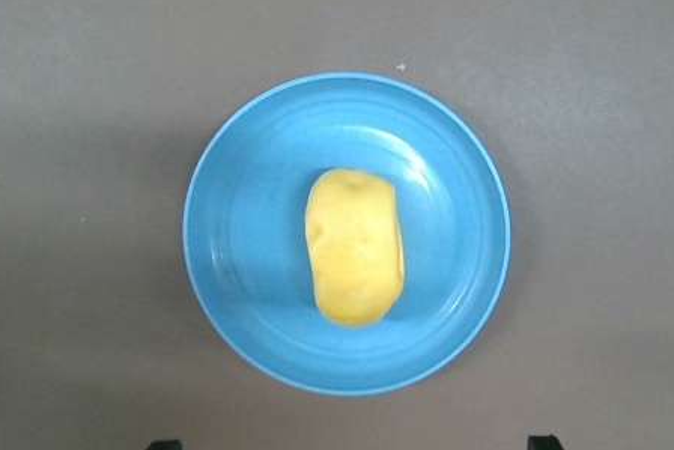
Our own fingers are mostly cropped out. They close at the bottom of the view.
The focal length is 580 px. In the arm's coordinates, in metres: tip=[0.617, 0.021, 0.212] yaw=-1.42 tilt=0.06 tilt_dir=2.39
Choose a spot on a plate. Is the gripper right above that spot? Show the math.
Plate: pixel (369, 122)
Going straight down, the gripper lands at: (387, 295)
Error right in the image ≈ -0.012 m
Error up in the image ≈ 0.098 m
Image right, in the arm's axes = (cos(yaw), sin(yaw)) = (cos(-1.42), sin(-1.42)) = (0.150, -0.989)
Image up, in the arm's axes = (-sin(yaw), cos(yaw)) = (0.989, 0.150)
Move = error right · image right + error up · image up = -0.012 · (0.150, -0.989) + 0.098 · (0.989, 0.150) = (0.095, 0.027) m
New position = tip + move = (0.617, 0.021) + (0.095, 0.027) = (0.712, 0.048) m
Distance to move = √(0.095² + 0.027²) = 0.099 m
Lined up (within 0.02 m)? 0.099 ≥ 0.02, so no
